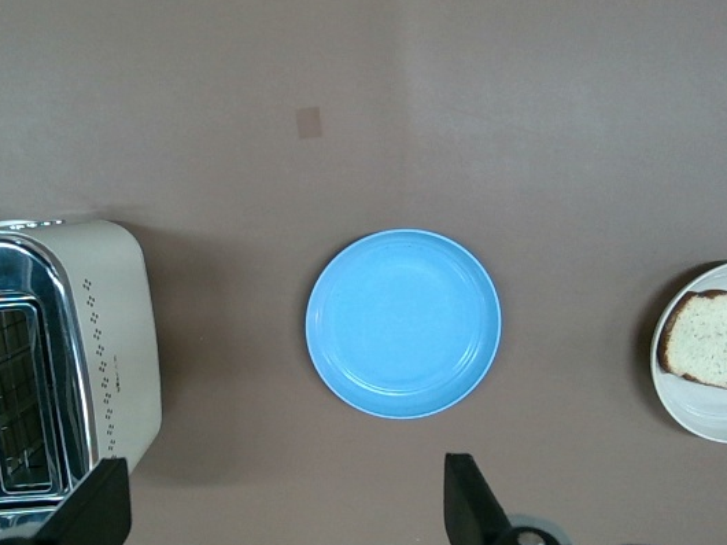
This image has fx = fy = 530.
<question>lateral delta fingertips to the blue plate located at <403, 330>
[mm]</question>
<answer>right by 93 mm</answer>
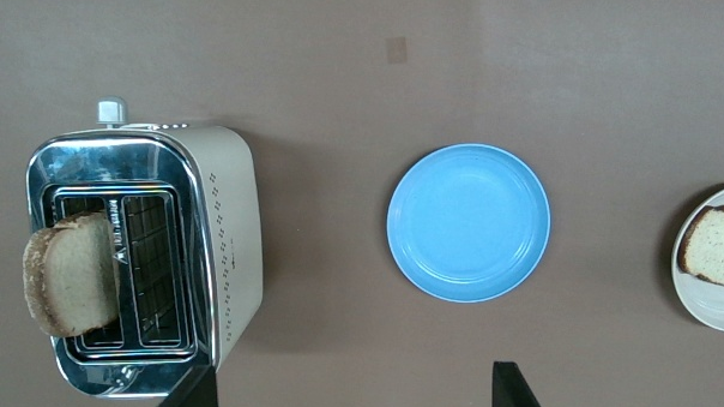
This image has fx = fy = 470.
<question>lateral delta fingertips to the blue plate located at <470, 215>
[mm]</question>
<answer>right by 113 mm</answer>
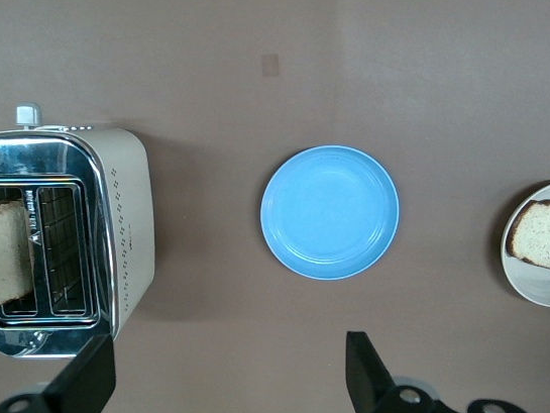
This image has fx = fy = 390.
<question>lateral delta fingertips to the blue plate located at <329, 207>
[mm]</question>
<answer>right by 115 mm</answer>
